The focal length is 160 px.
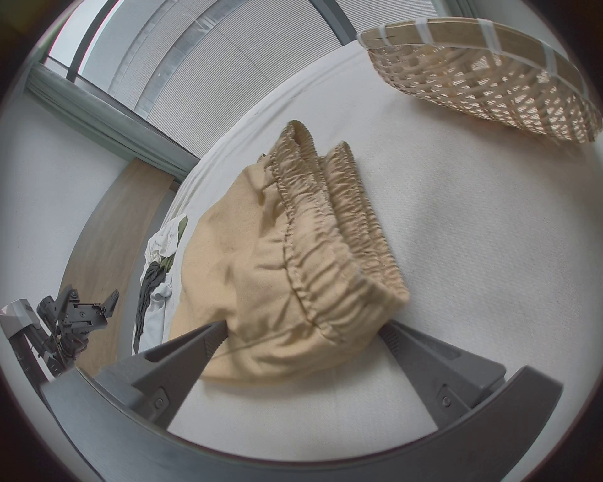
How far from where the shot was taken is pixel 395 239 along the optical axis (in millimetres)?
88

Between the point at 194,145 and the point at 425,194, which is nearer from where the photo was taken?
the point at 425,194

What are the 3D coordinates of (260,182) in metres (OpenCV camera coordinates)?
(-0.036, -0.053, 0.138)

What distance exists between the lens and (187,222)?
0.44m

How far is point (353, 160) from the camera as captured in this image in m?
0.12

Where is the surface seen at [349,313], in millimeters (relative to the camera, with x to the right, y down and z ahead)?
(19, 28, 61)

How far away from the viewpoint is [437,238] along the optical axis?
2.87 inches

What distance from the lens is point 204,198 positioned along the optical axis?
401 mm

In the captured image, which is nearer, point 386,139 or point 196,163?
point 386,139

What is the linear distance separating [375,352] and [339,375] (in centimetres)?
2.6

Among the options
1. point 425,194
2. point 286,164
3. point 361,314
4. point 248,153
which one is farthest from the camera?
point 248,153

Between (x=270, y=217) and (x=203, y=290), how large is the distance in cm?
7.9

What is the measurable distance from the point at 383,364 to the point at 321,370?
0.129ft

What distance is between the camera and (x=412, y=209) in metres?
0.09

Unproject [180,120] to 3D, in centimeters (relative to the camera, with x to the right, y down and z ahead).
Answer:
(-87.8, -87.6, 82.8)

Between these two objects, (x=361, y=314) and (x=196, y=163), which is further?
(x=196, y=163)

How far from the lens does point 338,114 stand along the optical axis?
18.3 centimetres

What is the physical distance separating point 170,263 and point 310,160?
0.50 metres

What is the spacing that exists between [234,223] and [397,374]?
0.18m

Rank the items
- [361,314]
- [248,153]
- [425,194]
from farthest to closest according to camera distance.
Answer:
1. [248,153]
2. [425,194]
3. [361,314]

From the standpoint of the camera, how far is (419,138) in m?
0.10

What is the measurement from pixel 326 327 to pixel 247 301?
4.1cm

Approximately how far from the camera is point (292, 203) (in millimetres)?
106
